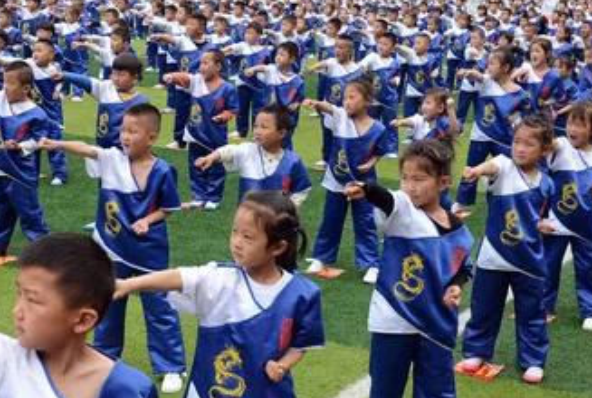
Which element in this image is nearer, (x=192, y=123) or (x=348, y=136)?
(x=348, y=136)

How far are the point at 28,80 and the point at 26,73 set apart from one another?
0.09 meters

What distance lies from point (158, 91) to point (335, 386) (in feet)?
46.1

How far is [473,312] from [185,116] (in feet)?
26.1

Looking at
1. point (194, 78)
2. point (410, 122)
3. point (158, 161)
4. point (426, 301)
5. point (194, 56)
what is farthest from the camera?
point (194, 56)

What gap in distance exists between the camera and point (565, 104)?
1280cm

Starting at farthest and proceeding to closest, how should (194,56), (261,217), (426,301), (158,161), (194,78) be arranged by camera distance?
(194,56)
(194,78)
(158,161)
(426,301)
(261,217)

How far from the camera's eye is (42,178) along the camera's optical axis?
11233mm

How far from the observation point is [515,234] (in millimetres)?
6042

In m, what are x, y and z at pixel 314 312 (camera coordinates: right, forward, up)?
(0.07, 3.67, -0.43)

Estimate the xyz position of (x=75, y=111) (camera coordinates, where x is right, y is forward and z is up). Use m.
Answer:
(-3.79, 16.30, 1.51)

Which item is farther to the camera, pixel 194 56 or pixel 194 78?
pixel 194 56

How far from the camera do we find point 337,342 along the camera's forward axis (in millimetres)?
6785

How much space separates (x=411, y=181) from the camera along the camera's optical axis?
15.1ft

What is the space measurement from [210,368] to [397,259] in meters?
1.41

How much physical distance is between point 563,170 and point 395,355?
286cm

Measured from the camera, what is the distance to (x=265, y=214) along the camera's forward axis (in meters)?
3.51

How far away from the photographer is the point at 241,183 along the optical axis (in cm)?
718

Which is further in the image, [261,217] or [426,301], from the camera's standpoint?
[426,301]

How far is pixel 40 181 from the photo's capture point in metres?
11.1

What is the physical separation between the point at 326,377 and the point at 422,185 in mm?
2036

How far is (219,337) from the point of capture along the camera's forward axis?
3628 mm

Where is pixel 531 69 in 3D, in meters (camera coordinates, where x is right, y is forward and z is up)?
(2.80, 11.84, 1.54)
